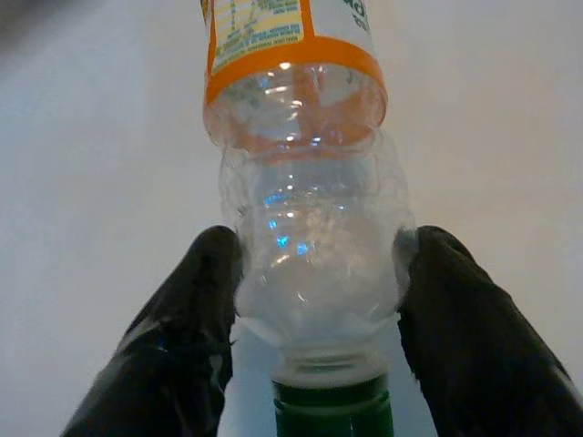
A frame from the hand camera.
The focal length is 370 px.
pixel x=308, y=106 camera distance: 3.5 in
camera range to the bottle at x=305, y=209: 3.5 in
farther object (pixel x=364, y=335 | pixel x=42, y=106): Pixel x=42, y=106
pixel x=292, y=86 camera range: 3.5 in
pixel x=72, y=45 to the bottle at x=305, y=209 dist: 8.5 in
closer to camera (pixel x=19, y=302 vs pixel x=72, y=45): Pixel x=19, y=302
